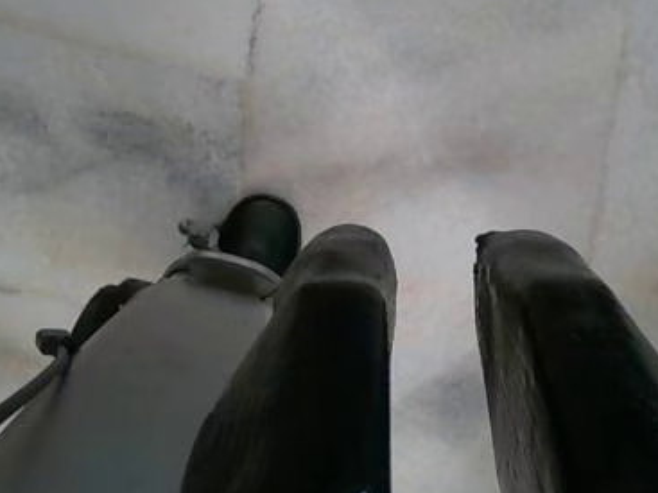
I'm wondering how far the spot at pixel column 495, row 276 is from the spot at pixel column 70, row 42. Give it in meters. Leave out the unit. 0.596
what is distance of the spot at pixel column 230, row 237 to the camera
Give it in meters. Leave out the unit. 0.608
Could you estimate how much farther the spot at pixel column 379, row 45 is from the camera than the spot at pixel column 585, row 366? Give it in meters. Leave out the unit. 0.542
